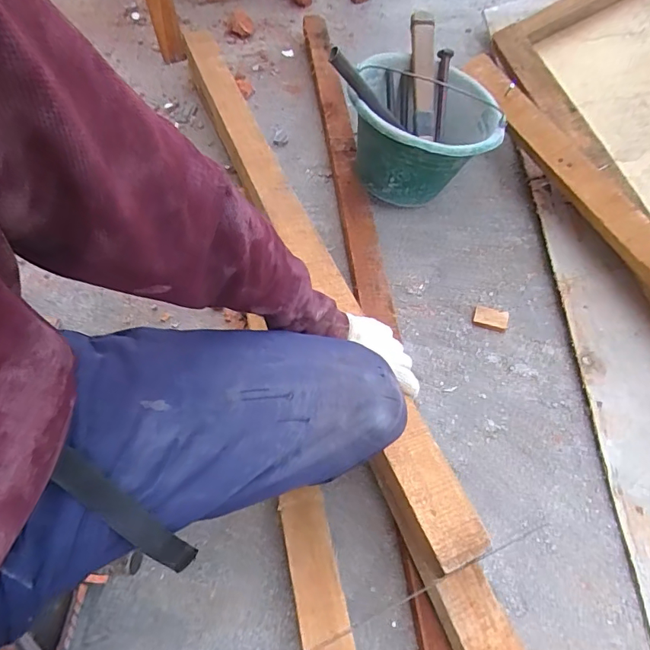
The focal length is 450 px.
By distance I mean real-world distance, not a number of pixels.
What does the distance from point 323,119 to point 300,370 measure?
29.16 inches

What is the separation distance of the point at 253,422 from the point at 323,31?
1057 mm

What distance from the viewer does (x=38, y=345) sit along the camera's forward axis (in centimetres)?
23.8

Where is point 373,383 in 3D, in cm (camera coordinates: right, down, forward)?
(4.6, 5.6, 42.9)

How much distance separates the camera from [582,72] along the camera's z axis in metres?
0.878

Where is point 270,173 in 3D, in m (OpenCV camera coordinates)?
(-0.093, -0.260, 0.778)

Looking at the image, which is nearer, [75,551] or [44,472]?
[44,472]

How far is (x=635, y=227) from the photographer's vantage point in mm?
651

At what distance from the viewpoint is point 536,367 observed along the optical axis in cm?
67.9

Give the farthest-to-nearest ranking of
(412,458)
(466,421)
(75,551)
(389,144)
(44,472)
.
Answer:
(389,144) → (466,421) → (412,458) → (75,551) → (44,472)

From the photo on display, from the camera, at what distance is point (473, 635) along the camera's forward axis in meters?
0.438

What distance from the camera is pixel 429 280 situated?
782mm

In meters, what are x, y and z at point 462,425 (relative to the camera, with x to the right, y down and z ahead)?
(0.198, 0.144, 0.643)

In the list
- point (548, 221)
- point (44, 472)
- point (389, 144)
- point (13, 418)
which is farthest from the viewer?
point (548, 221)

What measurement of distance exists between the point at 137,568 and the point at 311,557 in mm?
225

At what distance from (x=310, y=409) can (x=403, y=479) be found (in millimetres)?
159

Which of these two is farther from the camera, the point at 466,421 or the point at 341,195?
the point at 341,195

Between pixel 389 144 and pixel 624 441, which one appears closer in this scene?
pixel 624 441

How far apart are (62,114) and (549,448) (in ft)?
2.137

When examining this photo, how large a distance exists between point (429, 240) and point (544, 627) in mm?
597

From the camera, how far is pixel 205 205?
12.44 inches

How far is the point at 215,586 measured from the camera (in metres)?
0.562

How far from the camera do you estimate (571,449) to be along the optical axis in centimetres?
61.3
